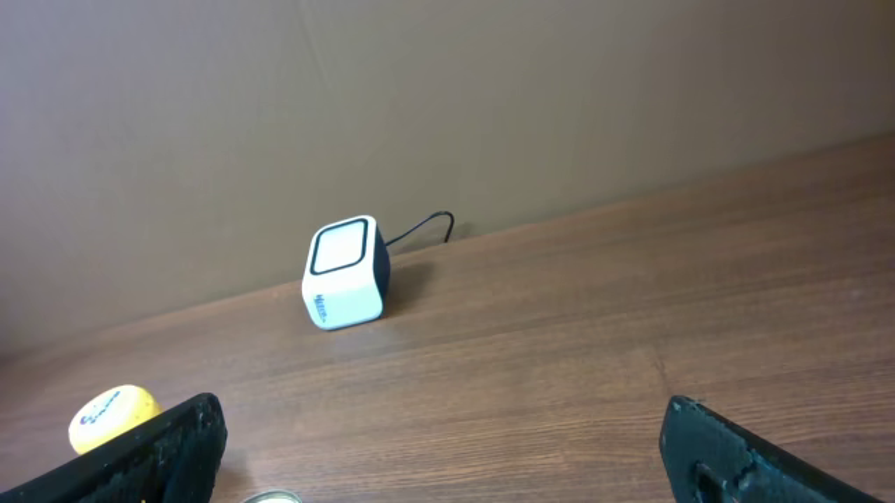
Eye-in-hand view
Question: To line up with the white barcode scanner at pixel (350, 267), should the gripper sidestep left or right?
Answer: left

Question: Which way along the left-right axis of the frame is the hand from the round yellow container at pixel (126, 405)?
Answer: right

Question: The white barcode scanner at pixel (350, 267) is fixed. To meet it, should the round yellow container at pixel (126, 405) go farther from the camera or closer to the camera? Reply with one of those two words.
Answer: farther

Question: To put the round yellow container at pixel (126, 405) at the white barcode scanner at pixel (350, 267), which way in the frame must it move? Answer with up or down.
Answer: up

